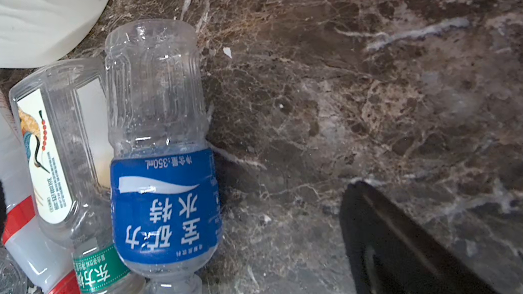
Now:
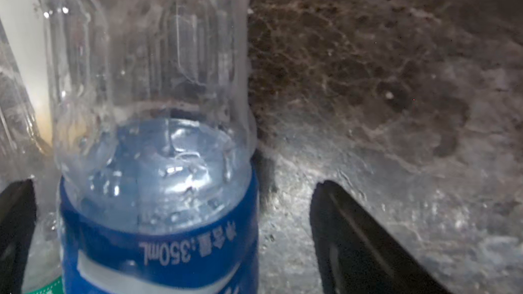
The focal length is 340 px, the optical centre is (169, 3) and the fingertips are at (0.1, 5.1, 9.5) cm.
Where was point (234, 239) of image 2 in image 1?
[190, 164]
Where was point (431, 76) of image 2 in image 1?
[297, 91]
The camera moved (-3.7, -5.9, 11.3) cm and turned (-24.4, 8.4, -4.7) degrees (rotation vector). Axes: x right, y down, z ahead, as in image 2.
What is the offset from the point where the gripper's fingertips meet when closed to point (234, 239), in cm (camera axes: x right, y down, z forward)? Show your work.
Same point in image 1: (190, 164)
Lens distortion: small
Corrected for the turn = (190, 164) rotated by (24.4, -8.4, 4.7) degrees = (133, 8)
Shift in y = 8 - 239 = -231 px
Pixels from centre = 8 - 3 = 5 px
Depth = (focal length × move down - pixels from centre × move ahead) / shift = (340 × (-5.9) - 5 × 11.3) / (-231) = (-2006 - 56.5) / (-231) = -2062.5 / (-231) = 8.9 cm
Right of the camera ≈ 1.7 cm
Down from the camera ≈ 5.8 cm
Offset = (right, down, depth) - fingertips = (1.7, 5.8, 8.9) - (0.1, 5.1, 9.5) = (1.6, 0.7, -0.6) cm
Between the fingers? yes
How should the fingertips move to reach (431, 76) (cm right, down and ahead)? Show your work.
Same point in image 1: (297, 91)
Lens distortion: small
Corrected for the turn = (297, 91) rotated by (24.4, -8.4, 4.7) degrees = (239, -49)
Shift in x = 239 - 431 = -192 px
Pixels from centre = 239 - 169 = 70 px
Depth = (focal length × move right - pixels from centre × move ahead) / shift = (340 × (-3.7) - 70 × 11.3) / (-192) = (-1258 - 791) / (-192) = -2049 / (-192) = 10.7 cm
Right of the camera ≈ 8.3 cm
Down from the camera ≈ 2.1 cm
Offset = (right, down, depth) - fingertips = (8.3, 2.1, 10.7) - (0.1, 5.1, 9.5) = (8.2, -3.0, 1.2) cm
Between the fingers? no
